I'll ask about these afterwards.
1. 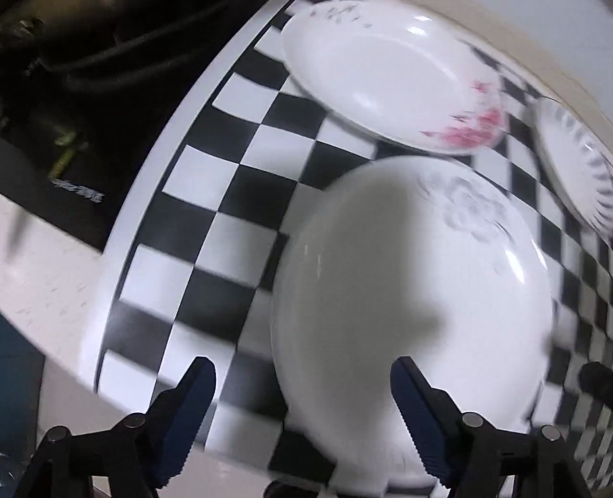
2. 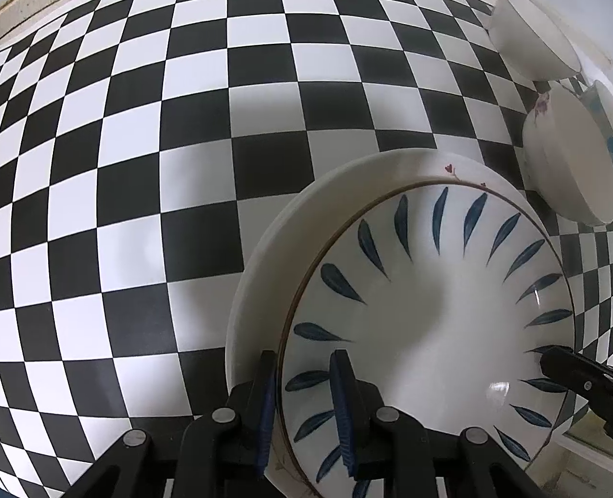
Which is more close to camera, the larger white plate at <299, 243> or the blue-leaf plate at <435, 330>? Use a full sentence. Of the blue-leaf plate at <435, 330> and the larger white plate at <299, 243>, the one nearer the lens is the larger white plate.
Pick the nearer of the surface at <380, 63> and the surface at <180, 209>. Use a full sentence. Between the surface at <380, 63> and the surface at <180, 209>, the lens is nearest to the surface at <180, 209>.
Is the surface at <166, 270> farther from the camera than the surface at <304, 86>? No.
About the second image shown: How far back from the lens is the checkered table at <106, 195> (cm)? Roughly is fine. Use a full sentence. The checkered table at <106, 195> sits 15 cm from the camera.
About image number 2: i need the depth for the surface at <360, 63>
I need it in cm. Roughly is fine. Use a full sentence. The z-distance from the camera to the surface at <360, 63> is 18 cm.
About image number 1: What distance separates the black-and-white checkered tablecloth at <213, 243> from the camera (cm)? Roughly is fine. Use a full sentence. The black-and-white checkered tablecloth at <213, 243> has a depth from the camera of 19 cm.
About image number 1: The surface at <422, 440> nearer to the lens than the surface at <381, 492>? Yes.
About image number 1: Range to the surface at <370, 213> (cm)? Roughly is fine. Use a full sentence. Looking through the camera, the surface at <370, 213> is about 20 cm away.
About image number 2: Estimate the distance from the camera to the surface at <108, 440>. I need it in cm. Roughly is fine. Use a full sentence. From where the picture was taken, the surface at <108, 440> is about 13 cm away.
